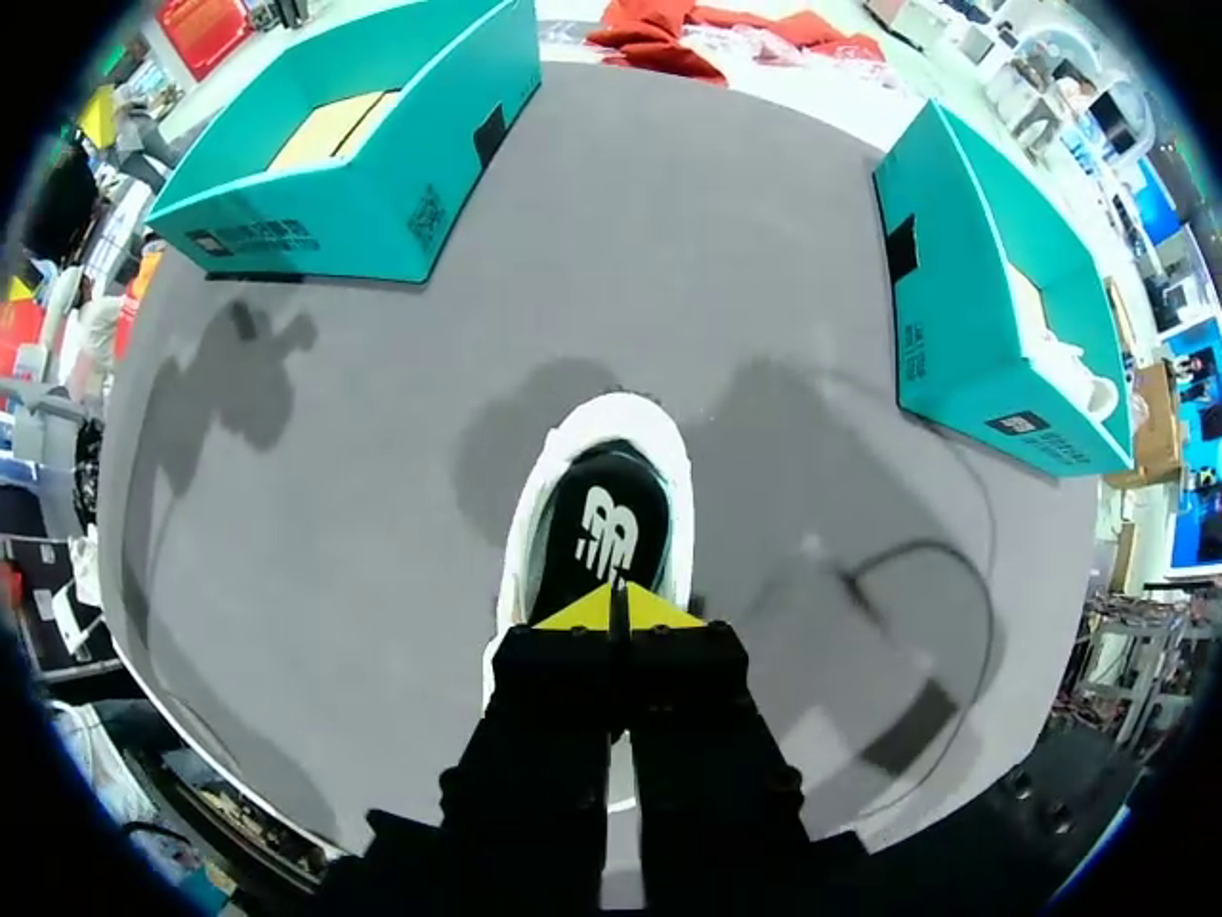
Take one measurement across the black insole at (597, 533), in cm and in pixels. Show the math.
Real span ≈ 5.5 cm
Edge pixels: (549, 528), (667, 542)
Span in pixels = √((667 - 549)² + (542 - 528)²) = 119 px
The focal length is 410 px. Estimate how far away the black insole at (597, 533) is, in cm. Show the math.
Depth = focal length × real span / span in pixels = 410 × 5.5 / 119 = 18.9 cm
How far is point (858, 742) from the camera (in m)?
0.241
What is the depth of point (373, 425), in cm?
25.9
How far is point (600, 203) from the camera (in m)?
0.296
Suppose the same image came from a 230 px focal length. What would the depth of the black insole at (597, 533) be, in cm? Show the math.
Depth = focal length × real span / span in pixels = 230 × 5.5 / 119 = 10.6 cm
